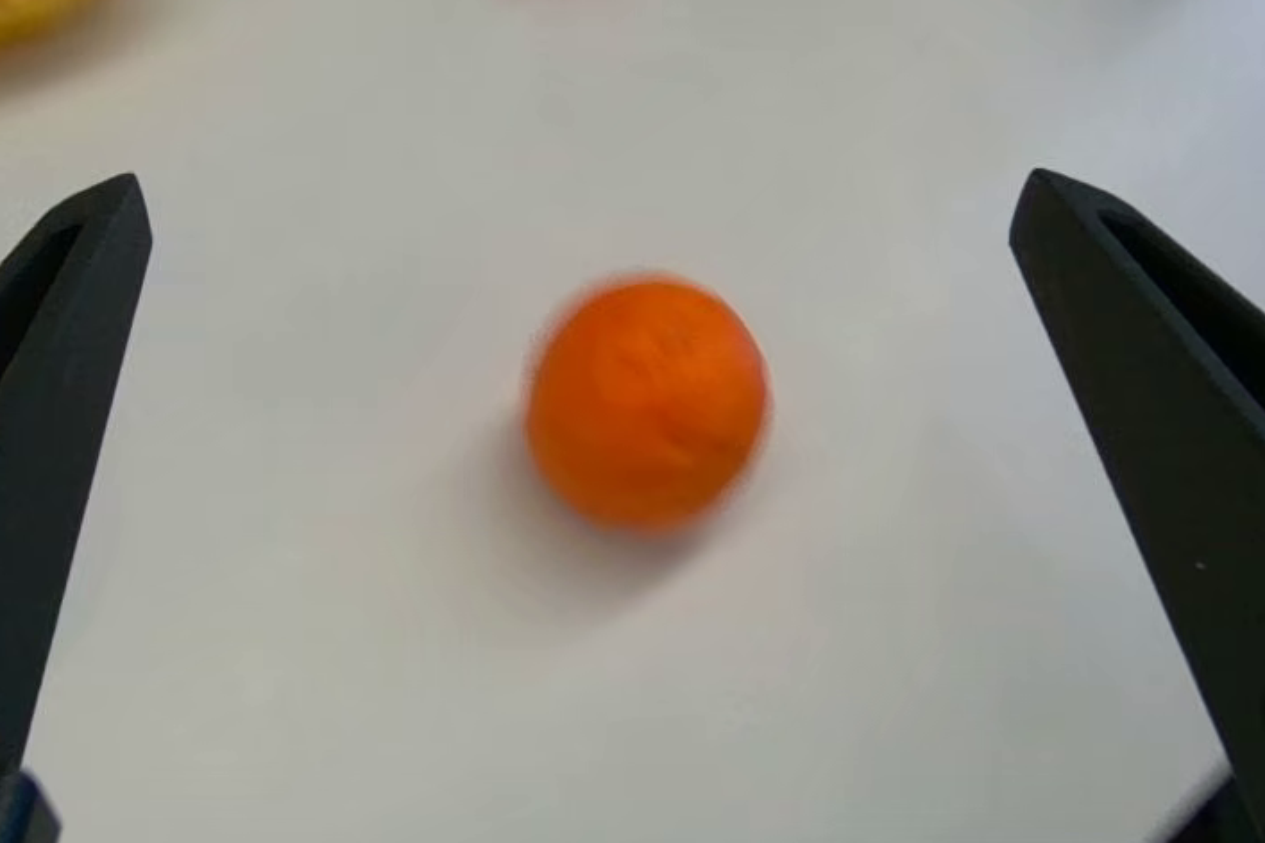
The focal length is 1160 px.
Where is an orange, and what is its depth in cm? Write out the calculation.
Pixel: (646, 408)
Endpoints: (593, 519), (701, 289)
Size in the image = √((701 − 593)² + (519 − 289)²) = 254 px
Real size ≈ 7.6 cm
Depth = focal length × real size ÷ size in the image = 1160 × 7.6 ÷ 254 = 34.7 cm
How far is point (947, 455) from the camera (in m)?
0.405
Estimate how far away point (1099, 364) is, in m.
0.107
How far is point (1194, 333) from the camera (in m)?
0.094
